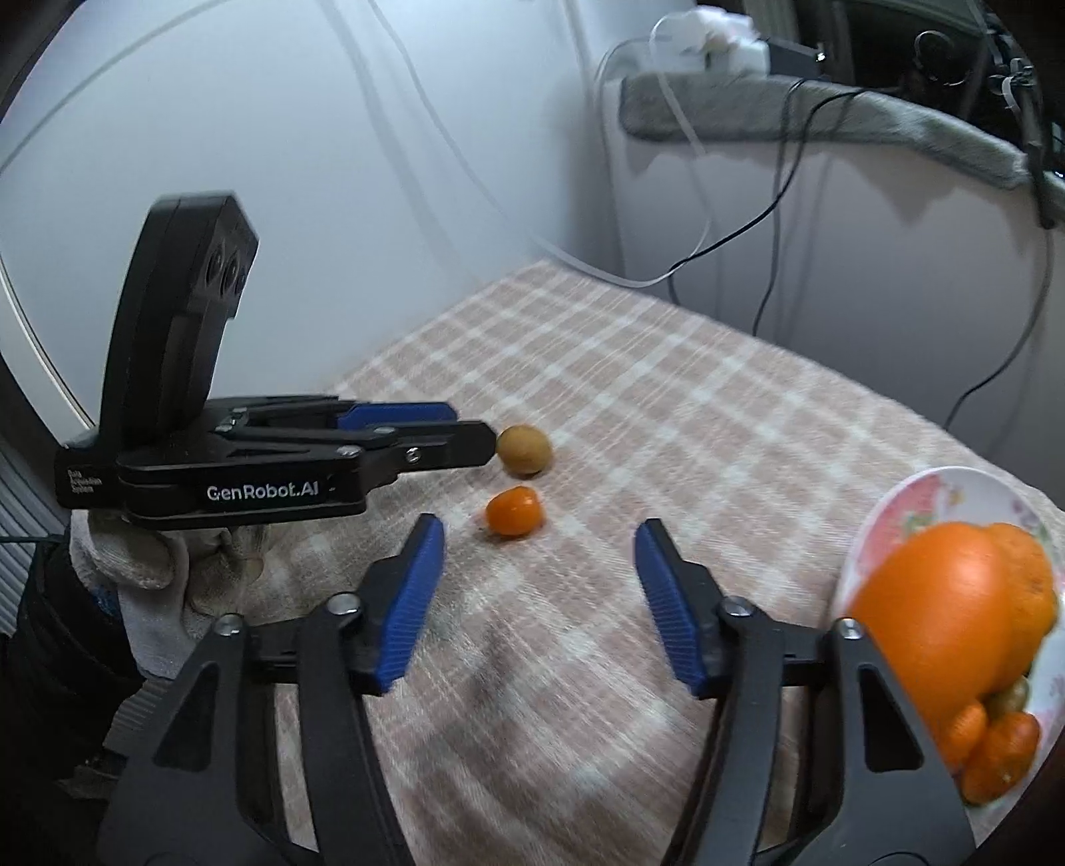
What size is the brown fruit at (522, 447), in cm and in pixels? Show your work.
Physical size ~ 2.9 cm
Edge pixels: (512, 426), (536, 473)
Size in pixels = sqrt((536 - 512)**2 + (473 - 426)**2) = 53 px
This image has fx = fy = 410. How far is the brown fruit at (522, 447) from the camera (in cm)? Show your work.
Depth = focal length * physical size / size in pixels = 410 * 2.9 / 53 = 22.4 cm
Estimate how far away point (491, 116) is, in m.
0.326
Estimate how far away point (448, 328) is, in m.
0.362
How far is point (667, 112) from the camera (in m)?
0.319
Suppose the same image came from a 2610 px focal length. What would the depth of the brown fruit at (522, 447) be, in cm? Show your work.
Depth = focal length * physical size / size in pixels = 2610 * 2.9 / 53 = 142.8 cm
